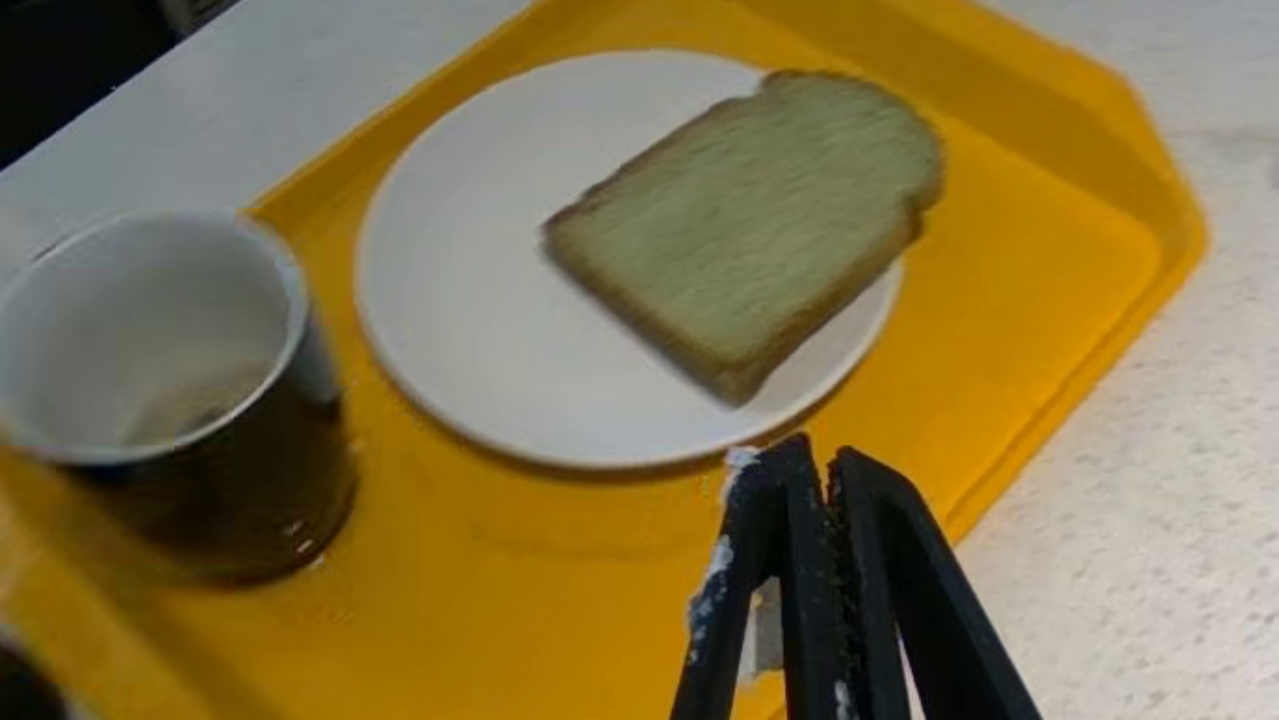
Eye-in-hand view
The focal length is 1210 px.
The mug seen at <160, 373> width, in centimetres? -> 11.7cm
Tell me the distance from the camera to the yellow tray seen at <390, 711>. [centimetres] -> 38.9cm
